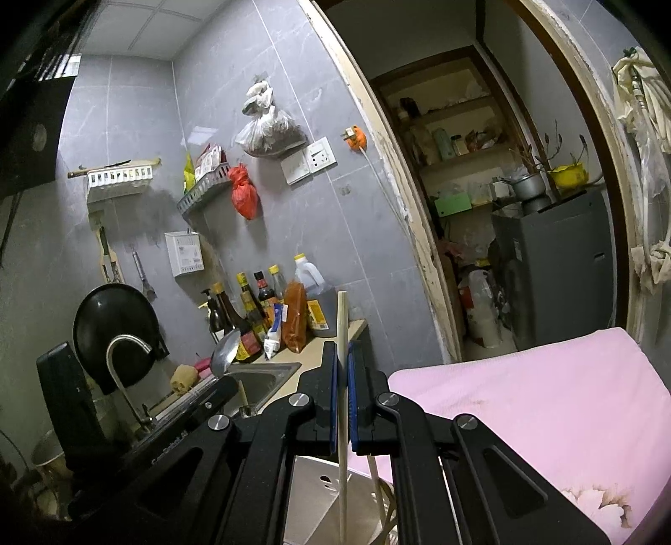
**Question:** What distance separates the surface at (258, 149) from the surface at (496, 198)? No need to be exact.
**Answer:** about 1575 mm

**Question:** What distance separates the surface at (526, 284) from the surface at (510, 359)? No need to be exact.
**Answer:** about 795 mm

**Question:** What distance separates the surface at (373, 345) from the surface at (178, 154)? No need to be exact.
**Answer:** about 1115 mm

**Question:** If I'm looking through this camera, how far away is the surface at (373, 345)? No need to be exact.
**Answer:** about 807 mm

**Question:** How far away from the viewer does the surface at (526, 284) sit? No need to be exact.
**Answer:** about 903 mm

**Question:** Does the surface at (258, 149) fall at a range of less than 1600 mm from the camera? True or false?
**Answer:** true

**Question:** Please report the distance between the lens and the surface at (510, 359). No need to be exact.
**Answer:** about 335 mm

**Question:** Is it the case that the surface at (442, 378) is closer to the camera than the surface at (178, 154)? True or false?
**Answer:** true

